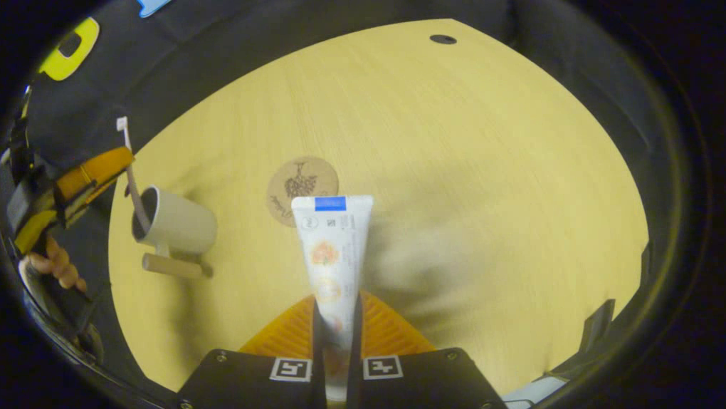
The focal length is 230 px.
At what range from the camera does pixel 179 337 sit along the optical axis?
0.222 m

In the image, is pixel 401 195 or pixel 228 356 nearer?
pixel 228 356

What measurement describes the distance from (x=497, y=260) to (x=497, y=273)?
0.015 meters

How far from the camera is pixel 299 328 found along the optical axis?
9.5cm

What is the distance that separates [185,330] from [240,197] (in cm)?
27.0

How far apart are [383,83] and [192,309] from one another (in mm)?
496

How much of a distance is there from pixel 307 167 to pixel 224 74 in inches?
17.75

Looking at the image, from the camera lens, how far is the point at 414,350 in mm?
77

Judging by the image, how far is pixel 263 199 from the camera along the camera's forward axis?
10.82 inches

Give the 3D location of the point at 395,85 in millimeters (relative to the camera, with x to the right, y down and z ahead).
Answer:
(55, -205, 306)

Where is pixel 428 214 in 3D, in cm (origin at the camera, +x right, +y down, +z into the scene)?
(6.9, 1.2, 23.1)

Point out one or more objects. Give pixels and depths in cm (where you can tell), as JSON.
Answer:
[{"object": "white cup", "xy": [176, 226], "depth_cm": 20.4}, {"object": "round brown coaster", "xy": [300, 185], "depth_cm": 26.4}, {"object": "toothpaste tube", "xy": [332, 249], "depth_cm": 10.7}, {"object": "desktop", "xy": [486, 178], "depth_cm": 23.3}, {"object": "toothbrush", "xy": [132, 189]}]

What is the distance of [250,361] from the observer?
5.7cm

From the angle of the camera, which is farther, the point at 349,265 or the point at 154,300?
the point at 154,300

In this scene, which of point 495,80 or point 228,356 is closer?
point 228,356

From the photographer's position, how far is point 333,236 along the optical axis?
0.351 ft

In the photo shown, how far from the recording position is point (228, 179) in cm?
30.2

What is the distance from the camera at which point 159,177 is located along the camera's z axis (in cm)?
36.0
